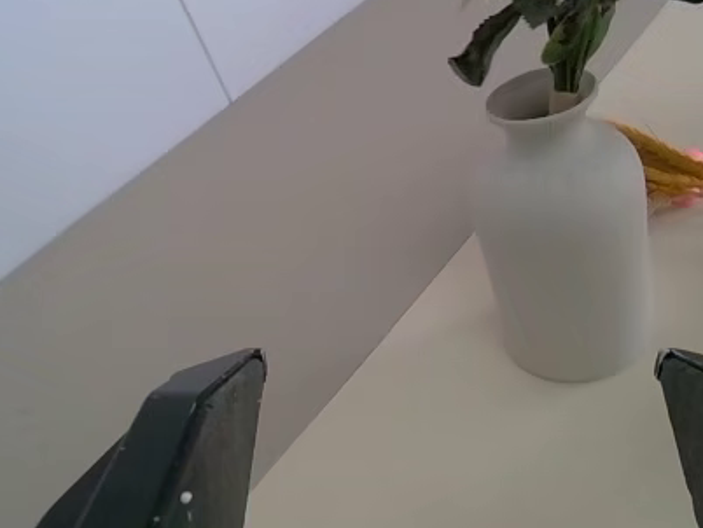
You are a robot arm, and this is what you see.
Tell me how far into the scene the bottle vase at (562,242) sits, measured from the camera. 28.7 centimetres
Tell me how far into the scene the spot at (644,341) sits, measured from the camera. 33.3 centimetres
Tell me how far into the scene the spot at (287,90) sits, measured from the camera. 76.6 centimetres
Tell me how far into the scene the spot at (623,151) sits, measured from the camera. 28.6 centimetres
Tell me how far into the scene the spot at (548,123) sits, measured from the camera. 26.8 centimetres
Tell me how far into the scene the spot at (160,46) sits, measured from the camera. 72.1 centimetres
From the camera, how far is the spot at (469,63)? 27.6 centimetres
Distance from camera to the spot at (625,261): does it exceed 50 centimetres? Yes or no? No
